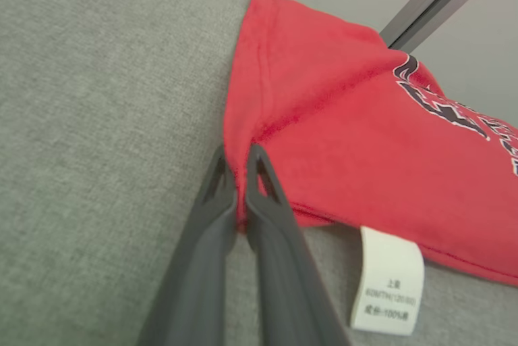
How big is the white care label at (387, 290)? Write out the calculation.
Actual span ≈ 3.2 cm
Endpoints: (383, 333), (394, 235)
Span in pixels = √((394 - 383)² + (333 - 235)²) = 99 px
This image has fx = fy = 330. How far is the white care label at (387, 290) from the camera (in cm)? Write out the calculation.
Depth = focal length · actual span / span in pixels = 330 · 3.2 / 99 = 10.7 cm
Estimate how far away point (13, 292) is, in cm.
7.7
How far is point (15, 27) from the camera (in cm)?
12.8
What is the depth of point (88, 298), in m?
0.08
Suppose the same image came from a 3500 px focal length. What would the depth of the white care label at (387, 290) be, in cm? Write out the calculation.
Depth = focal length · actual span / span in pixels = 3500 · 3.2 / 99 = 113.1 cm
